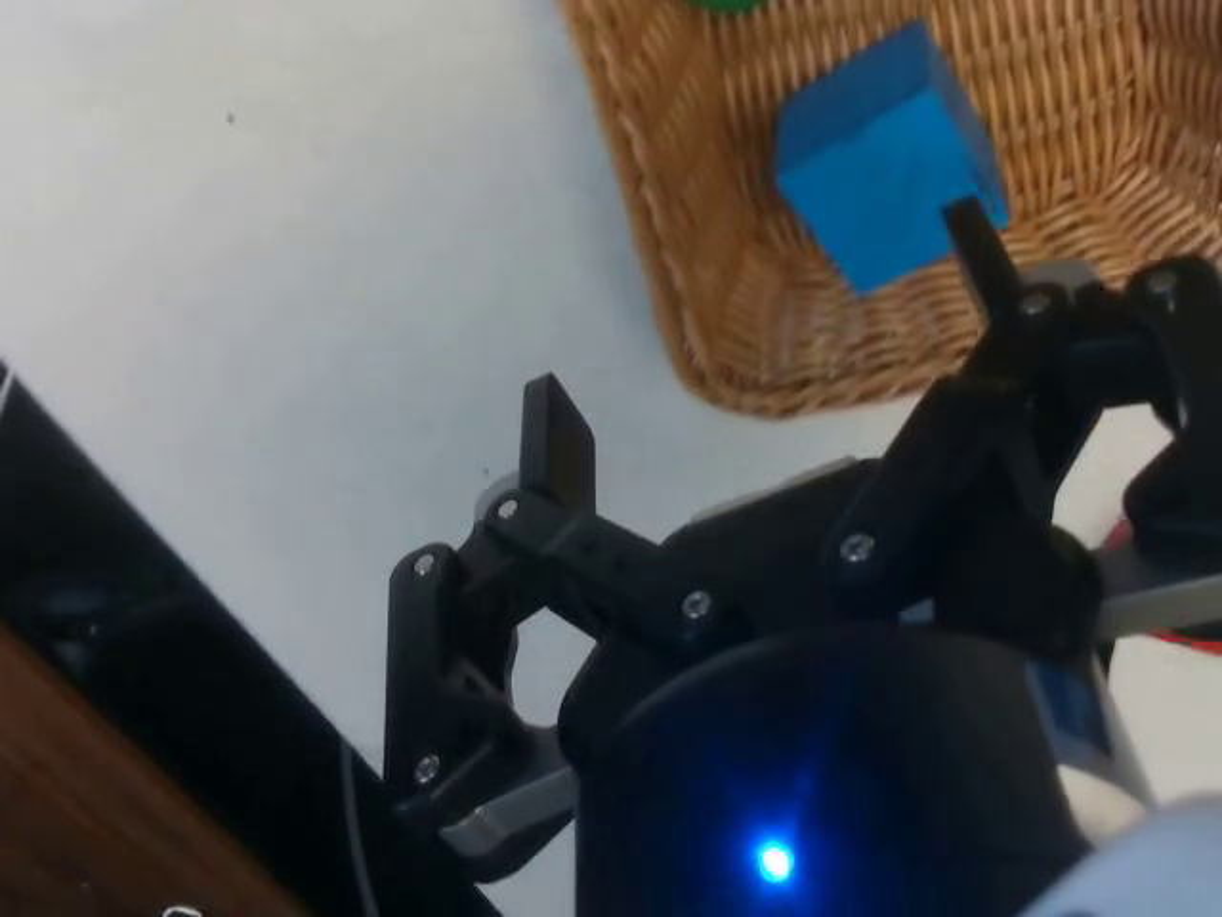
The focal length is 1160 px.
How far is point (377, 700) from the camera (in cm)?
66.8
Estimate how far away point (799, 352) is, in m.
0.400
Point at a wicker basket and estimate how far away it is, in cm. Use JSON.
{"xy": [669, 213], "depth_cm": 35.4}
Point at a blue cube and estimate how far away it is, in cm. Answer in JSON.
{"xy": [888, 155], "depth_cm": 32.6}
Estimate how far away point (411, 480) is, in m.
0.538
